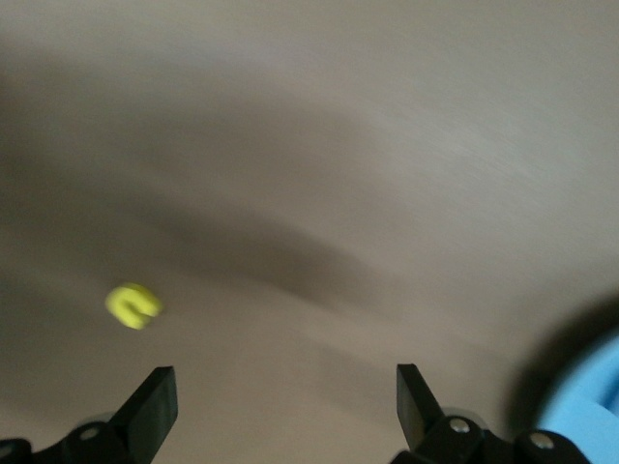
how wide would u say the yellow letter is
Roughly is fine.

0.03 metres

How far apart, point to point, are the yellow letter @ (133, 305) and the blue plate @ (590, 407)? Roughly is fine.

0.28 metres

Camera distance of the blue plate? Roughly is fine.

0.22 metres

